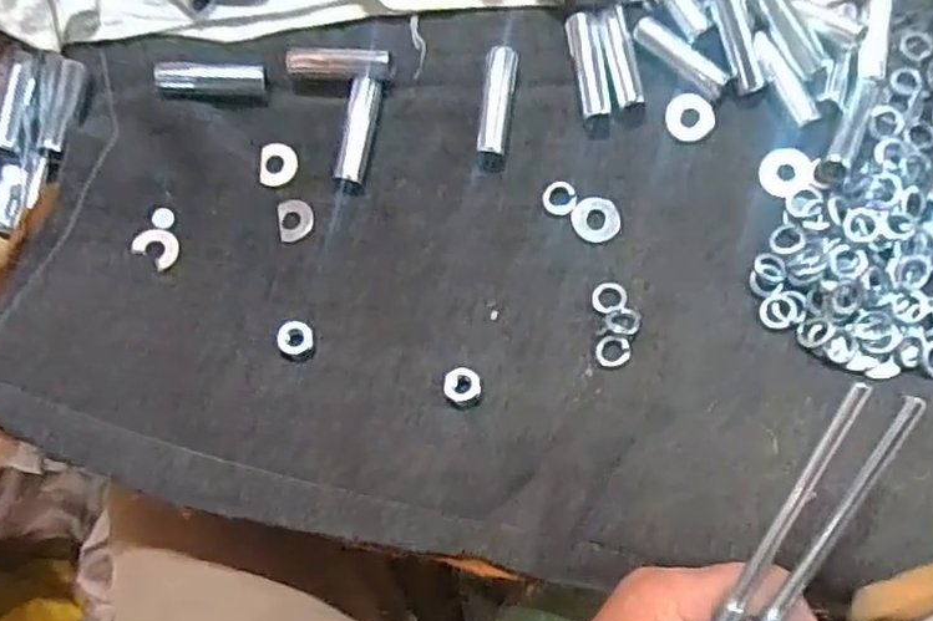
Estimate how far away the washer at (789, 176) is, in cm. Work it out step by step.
Edges: (757, 173), (814, 173)
Physical span ≈ 2.2 cm
Span in pixels = 814 - 757 = 57 px
Focal length ≈ 780 px
Depth = focal length * physical span / span in pixels = 780 * 2.2 / 57 = 30.1 cm
